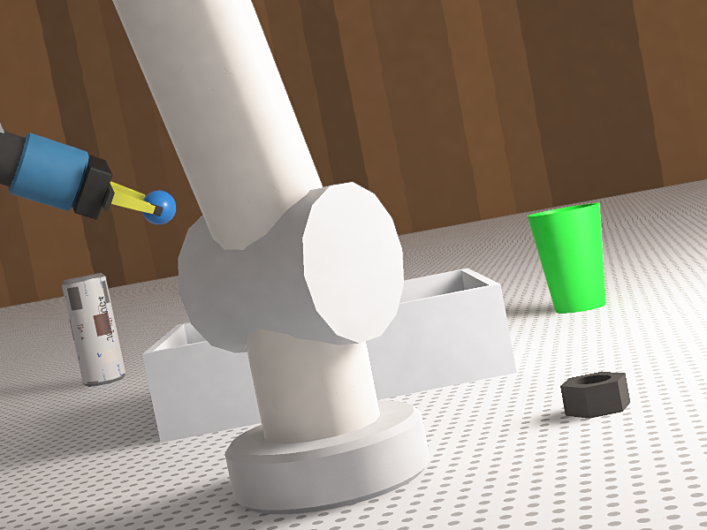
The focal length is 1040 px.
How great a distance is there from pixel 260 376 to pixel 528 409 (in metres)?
0.213

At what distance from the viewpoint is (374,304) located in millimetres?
612

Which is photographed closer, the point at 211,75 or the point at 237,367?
the point at 211,75

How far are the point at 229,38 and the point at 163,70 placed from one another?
4.0cm

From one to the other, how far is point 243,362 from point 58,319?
1.909 m

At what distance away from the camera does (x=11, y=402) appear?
4.190ft

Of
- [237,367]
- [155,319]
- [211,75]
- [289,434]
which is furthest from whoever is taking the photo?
[155,319]

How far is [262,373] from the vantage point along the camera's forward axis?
61.6 centimetres

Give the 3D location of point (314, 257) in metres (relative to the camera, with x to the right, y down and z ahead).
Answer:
(-0.022, -0.004, 0.574)

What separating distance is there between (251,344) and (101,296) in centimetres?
70.1

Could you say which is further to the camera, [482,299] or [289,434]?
[482,299]

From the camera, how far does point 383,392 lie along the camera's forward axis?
2.828ft

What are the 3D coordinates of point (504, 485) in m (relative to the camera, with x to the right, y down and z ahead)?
(0.082, 0.120, 0.568)

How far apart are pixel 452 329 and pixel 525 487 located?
12.20 inches

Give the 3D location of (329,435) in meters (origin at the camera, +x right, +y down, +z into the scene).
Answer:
(-0.014, 0.099, 0.606)

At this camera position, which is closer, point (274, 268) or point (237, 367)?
point (274, 268)

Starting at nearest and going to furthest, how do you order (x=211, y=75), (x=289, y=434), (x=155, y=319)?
(x=211, y=75) < (x=289, y=434) < (x=155, y=319)

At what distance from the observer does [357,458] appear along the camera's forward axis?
0.583 metres

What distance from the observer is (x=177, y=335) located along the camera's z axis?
39.20 inches

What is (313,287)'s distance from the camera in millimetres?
571

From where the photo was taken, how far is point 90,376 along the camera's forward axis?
50.09 inches

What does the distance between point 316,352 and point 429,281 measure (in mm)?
460

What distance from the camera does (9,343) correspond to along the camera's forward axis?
86.38 inches
